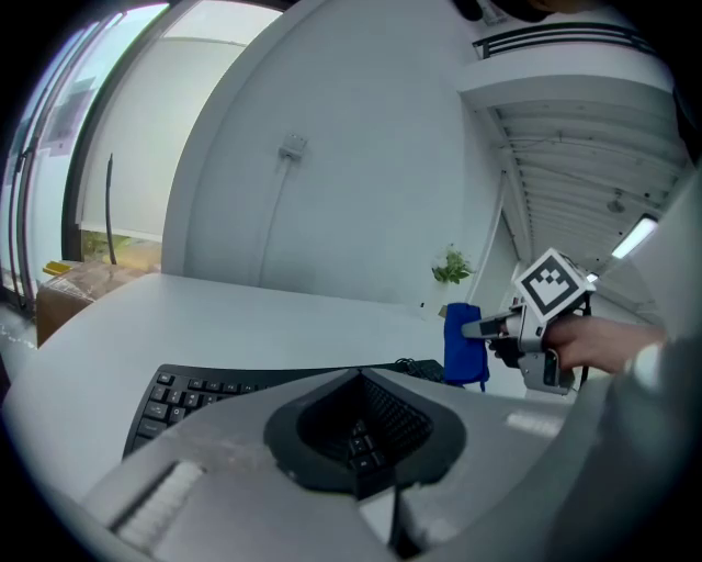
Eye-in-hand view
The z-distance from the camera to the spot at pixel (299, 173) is 21.0 in.
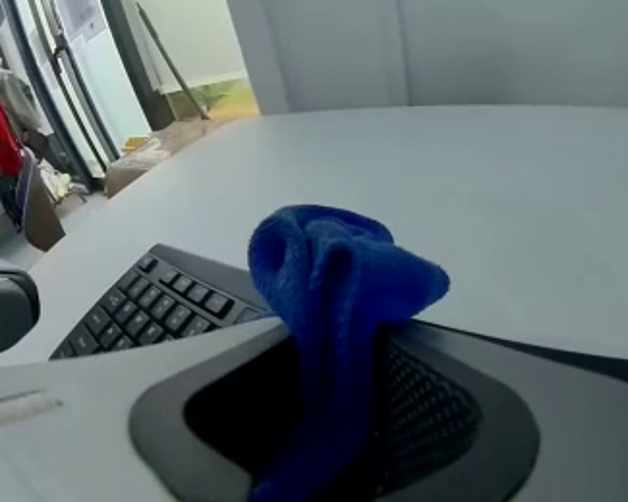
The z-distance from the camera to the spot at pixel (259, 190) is 12.7 in.
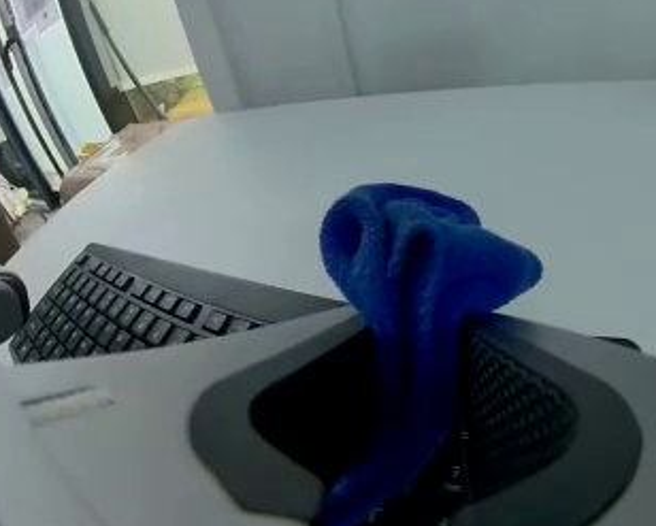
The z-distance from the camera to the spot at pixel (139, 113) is 53.9 in.
